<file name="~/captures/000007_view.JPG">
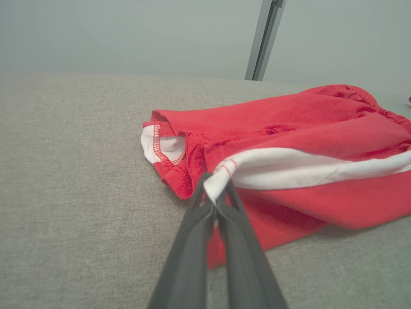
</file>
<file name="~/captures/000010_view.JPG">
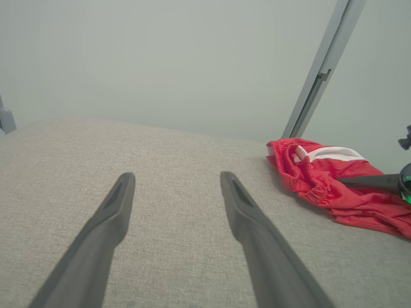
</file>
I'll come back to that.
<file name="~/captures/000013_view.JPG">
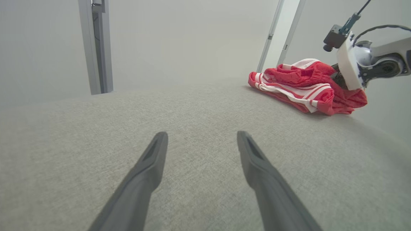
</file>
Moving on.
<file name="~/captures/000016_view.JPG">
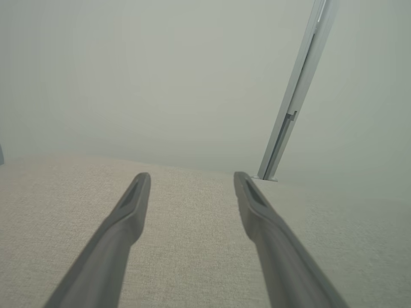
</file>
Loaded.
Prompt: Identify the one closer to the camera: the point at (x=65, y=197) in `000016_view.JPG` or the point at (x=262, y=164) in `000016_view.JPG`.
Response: The point at (x=65, y=197) in `000016_view.JPG`.

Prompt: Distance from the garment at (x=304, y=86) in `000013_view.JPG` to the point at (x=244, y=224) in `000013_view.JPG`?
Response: Approx. 0.307 metres.

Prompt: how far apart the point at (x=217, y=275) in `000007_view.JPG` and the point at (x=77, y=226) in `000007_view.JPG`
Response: Approx. 0.092 metres.

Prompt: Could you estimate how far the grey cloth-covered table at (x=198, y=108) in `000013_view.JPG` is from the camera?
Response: Approx. 0.250 metres.

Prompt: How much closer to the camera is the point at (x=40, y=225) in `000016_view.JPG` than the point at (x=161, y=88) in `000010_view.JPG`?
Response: 0.385 metres.

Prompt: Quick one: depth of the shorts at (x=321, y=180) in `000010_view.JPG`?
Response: Approx. 0.288 metres.

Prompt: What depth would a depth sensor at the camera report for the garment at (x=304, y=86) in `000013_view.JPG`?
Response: Approx. 0.338 metres.

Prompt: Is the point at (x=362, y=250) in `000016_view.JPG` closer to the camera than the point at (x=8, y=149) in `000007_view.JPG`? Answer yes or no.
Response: No.

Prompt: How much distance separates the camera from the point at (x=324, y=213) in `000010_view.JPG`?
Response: Approx. 0.279 metres.

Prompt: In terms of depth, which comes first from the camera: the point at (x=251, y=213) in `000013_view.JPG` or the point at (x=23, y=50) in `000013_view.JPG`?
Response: The point at (x=251, y=213) in `000013_view.JPG`.

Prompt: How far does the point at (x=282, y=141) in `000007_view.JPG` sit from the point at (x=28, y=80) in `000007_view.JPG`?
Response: Approx. 0.348 metres.

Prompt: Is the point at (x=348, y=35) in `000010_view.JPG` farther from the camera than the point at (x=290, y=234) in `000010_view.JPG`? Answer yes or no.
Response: Yes.

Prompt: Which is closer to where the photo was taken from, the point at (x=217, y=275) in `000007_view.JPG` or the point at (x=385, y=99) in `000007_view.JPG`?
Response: The point at (x=217, y=275) in `000007_view.JPG`.

